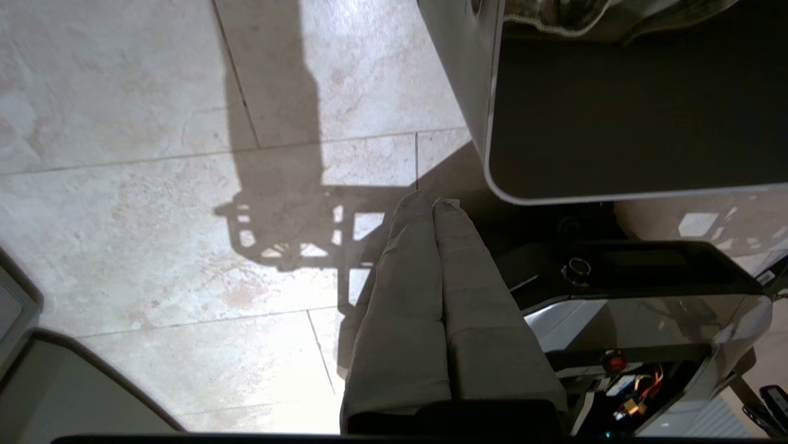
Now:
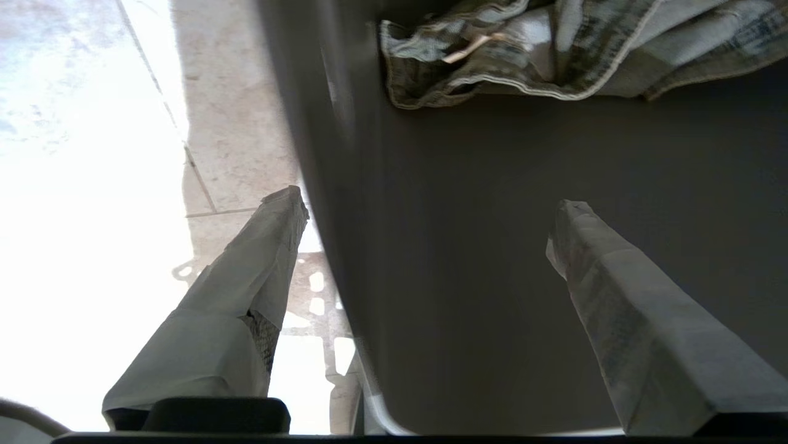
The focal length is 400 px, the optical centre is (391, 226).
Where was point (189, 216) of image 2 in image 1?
[236, 151]
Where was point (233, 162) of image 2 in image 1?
[278, 103]
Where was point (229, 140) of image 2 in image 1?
[277, 83]
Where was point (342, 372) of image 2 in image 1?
[354, 302]
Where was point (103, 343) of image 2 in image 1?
[147, 273]
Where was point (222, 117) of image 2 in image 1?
[272, 63]
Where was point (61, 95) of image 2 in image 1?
[143, 41]
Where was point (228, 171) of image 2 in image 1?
[272, 111]
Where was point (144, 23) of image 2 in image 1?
out of view
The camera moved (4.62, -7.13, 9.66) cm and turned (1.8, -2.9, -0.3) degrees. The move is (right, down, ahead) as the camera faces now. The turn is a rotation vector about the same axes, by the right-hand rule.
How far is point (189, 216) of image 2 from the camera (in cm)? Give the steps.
In image 1: (236, 151)
Lens distortion: small
Without the rotation = (236, 151) rotated by (-1.8, 2.9, 0.3) degrees = (260, 164)
Parallax in x = 260 − 189 = 71 px
Pixels from centre = 260 − 391 = -131 px
Depth = (focal length × move right − pixels from centre × move ahead) ÷ parallax = (400 × 4.62 − (-131) × 9.66) ÷ 71 = (1848 − (-1265.46)) ÷ 71 = 3113.46 ÷ 71 = 43.9 cm
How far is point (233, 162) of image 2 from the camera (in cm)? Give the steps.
In image 1: (278, 103)
Lens distortion: small
Without the rotation = (278, 103) rotated by (-1.8, 2.9, 0.3) degrees = (301, 118)
Parallax in x = 301 − 233 = 68 px
Pixels from centre = 301 − 391 = -90 px
Depth = (focal length × move right − pixels from centre × move ahead) ÷ parallax = (400 × 4.62 − (-90) × 9.66) ÷ 68 = (1848 − (-869.4)) ÷ 68 = 2717.4 ÷ 68 = 40.0 cm
